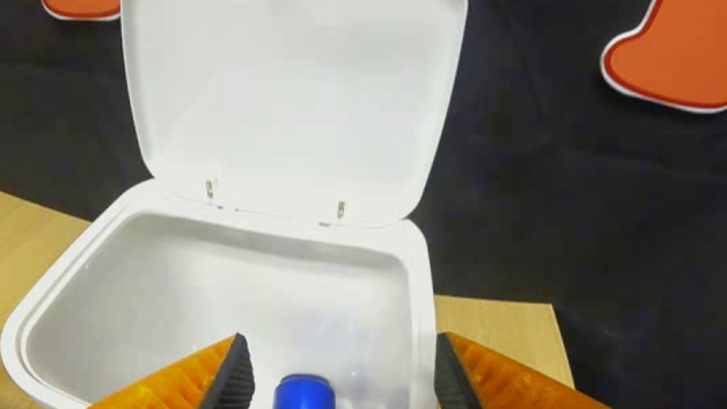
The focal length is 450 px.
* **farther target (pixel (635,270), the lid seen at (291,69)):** pixel (635,270)
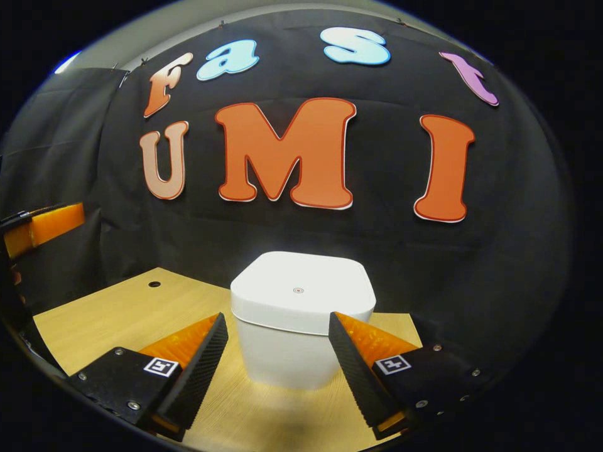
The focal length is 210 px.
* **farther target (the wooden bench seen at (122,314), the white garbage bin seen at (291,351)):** the wooden bench
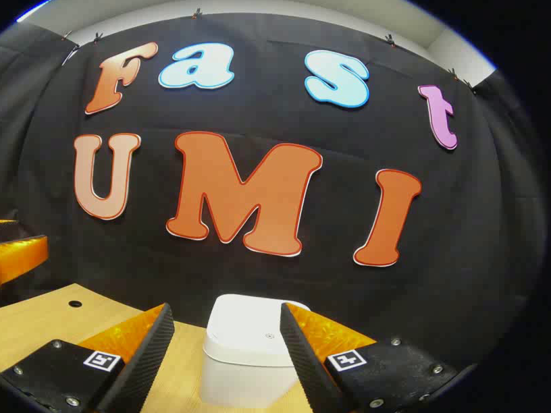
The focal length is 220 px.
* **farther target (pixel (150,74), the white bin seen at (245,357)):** pixel (150,74)
